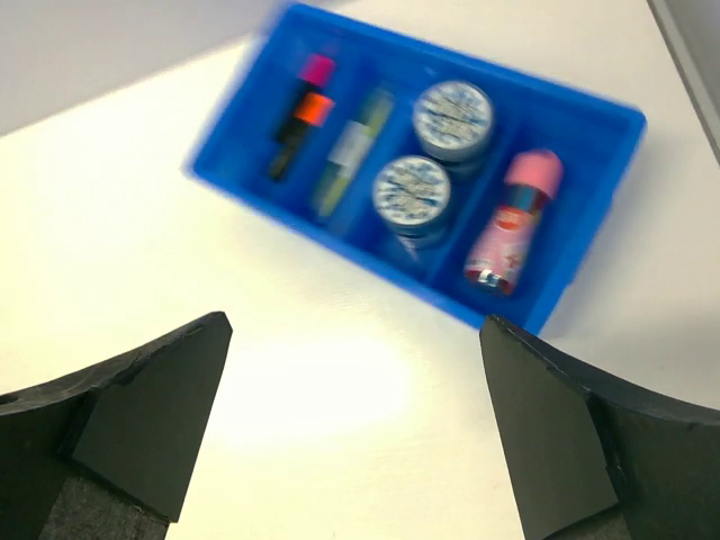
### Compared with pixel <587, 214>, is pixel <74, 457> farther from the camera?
no

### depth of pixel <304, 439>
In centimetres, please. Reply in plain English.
Estimated at 41.9 cm.

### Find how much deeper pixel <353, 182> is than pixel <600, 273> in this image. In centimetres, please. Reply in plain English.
Pixel <353, 182> is farther by 7.3 cm.

